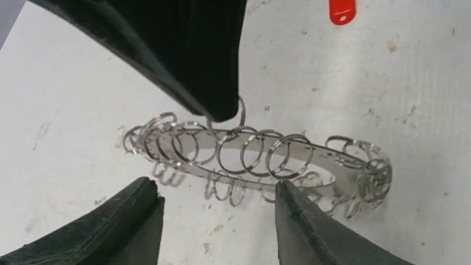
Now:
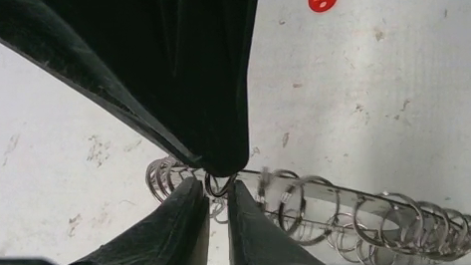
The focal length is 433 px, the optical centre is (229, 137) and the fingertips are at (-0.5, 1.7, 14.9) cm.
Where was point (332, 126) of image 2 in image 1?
[345, 126]
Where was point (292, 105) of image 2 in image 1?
[310, 106]
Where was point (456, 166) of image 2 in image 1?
[455, 166]
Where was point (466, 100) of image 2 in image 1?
[467, 108]
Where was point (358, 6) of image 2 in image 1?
[375, 21]
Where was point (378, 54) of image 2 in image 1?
[391, 65]
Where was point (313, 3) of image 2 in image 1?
[334, 16]
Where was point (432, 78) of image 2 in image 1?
[438, 88]
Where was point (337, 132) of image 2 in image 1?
[349, 132]
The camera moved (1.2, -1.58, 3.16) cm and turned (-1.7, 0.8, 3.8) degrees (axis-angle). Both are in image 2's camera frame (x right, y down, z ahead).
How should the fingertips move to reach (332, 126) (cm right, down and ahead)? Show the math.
Same point in image 1: (345, 126)
Lens distortion: small
Without the rotation = (345, 126) rotated by (1.7, -0.8, -3.8) degrees = (337, 106)
Parallax in y = 106 − 126 = -20 px
Pixels from centre = 106 − 137 = -31 px
Depth = (focal length × move down − pixels from centre × move ahead) / parallax = (433 × (-1.58) − (-31) × 3.16) / (-20) = (-684.14 − (-97.96)) / (-20) = -586.18 / (-20) = 29.3 cm
Right of the camera = (x − centre x) × depth / focal length = (332 − 229) × 29.3 / 433 = 7.0 cm
Down from the camera = (y − centre y) × depth / focal length = (126 − 137) × 29.3 / 433 = -0.7 cm
From the fingertips = (right, down, depth) − fingertips = (7.0, -0.7, 29.3) − (-0.5, 1.7, 14.9) = (7.5, -2.4, 14.4) cm
Would closing now pinch that exact spot? no
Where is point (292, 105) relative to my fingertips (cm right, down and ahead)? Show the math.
Same point in image 1: (310, 106)
Lens distortion: small
Without the rotation = (310, 106) rotated by (1.7, -0.8, -3.8) degrees = (301, 88)
Parallax in y = 88 − 105 = -17 px
Pixels from centre = 88 − 137 = -49 px
Depth = (focal length × move down − pixels from centre × move ahead) / parallax = (433 × (-1.58) − (-49) × 3.16) / (-17) = (-684.14 − (-154.84)) / (-17) = -529.3 / (-17) = 31.1 cm
Right of the camera = (x − centre x) × depth / focal length = (292 − 229) × 31.1 / 433 = 4.5 cm
Down from the camera = (y − centre y) × depth / focal length = (105 − 137) × 31.1 / 433 = -2.3 cm
From the fingertips = (right, down, depth) − fingertips = (4.5, -2.3, 31.1) − (-0.5, 1.7, 14.9) = (5.0, -4.0, 16.2) cm
Would closing now pinch that exact spot? no
